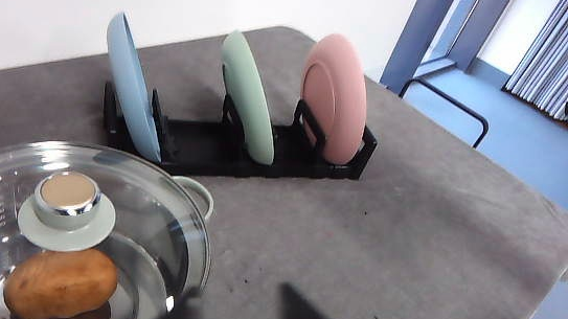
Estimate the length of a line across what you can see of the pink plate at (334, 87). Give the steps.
Real span ≈ 19.3 cm
Opposite edges: (333, 35), (333, 163)
Span in pixels = 163 − 35 = 128 px
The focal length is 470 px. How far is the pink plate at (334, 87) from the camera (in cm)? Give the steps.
Distance from the camera = focal length × real span / span in pixels = 470 × 19.3 / 128 = 70.9 cm
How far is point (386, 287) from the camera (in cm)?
63.5
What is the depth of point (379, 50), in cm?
171.0
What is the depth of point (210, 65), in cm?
97.7
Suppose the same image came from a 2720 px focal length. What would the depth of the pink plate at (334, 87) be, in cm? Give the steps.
Distance from the camera = focal length × real span / span in pixels = 2720 × 19.3 / 128 = 410.1 cm
